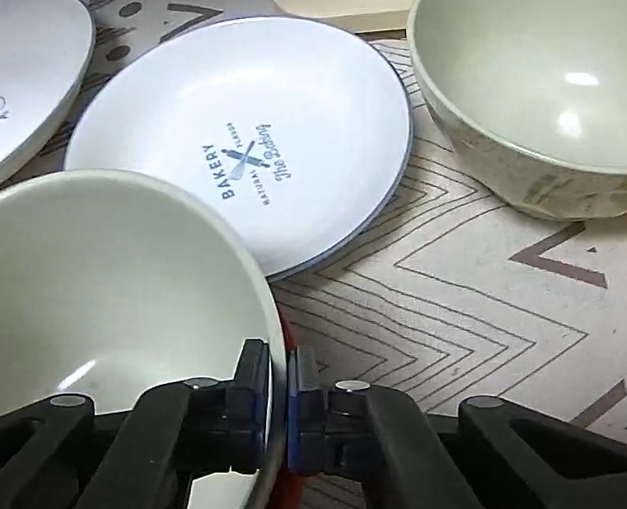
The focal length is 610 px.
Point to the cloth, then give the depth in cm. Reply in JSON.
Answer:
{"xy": [468, 307], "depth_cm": 26.2}

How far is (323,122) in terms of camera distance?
1.070 ft

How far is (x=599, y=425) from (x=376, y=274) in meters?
0.121

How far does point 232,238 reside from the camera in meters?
0.162

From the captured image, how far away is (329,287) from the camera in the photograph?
0.912 ft

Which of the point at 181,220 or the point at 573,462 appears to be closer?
the point at 573,462

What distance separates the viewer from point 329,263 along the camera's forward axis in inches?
11.16

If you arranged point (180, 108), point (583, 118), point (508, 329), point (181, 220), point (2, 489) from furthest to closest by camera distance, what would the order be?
point (180, 108), point (583, 118), point (508, 329), point (181, 220), point (2, 489)

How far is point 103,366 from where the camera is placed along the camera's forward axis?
21.3 centimetres

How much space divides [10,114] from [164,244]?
259mm

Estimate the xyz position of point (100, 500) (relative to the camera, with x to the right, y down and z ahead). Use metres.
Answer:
(-0.024, 0.028, 0.062)

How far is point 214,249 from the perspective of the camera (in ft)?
0.567

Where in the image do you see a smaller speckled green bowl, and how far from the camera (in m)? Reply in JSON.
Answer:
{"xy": [575, 77], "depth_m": 0.304}

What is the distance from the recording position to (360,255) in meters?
0.284

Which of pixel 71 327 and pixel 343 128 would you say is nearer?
pixel 71 327

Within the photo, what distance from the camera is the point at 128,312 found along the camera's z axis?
205mm

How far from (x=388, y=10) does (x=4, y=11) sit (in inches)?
11.33

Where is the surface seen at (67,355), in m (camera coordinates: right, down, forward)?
(-0.089, 0.038, 0.209)

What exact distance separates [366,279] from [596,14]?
0.186 metres
